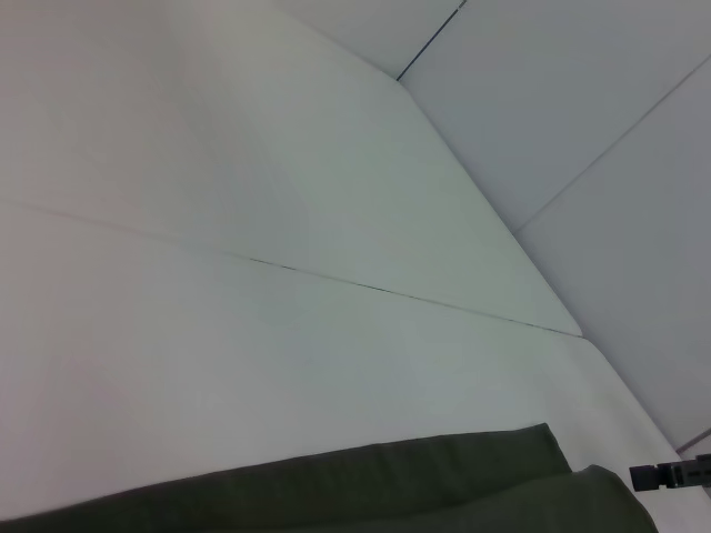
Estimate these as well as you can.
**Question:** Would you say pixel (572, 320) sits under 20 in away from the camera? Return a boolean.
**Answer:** False

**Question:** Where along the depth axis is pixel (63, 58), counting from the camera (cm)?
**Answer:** That's 51 cm.

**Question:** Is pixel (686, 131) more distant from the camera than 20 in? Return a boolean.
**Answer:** True

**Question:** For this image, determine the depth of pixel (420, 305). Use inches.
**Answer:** The camera is 25 in from pixel (420, 305).

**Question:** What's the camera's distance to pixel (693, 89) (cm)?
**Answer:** I'd estimate 90 cm.

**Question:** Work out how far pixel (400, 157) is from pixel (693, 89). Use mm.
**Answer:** They're about 394 mm apart.

